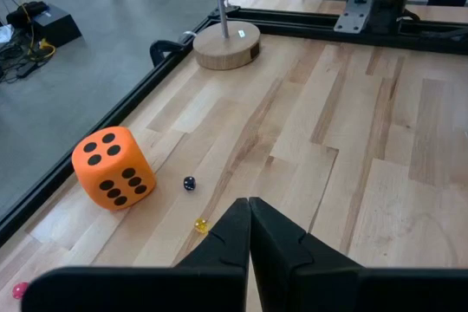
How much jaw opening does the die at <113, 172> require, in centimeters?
7.8 centimeters
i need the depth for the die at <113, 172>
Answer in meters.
0.333 meters
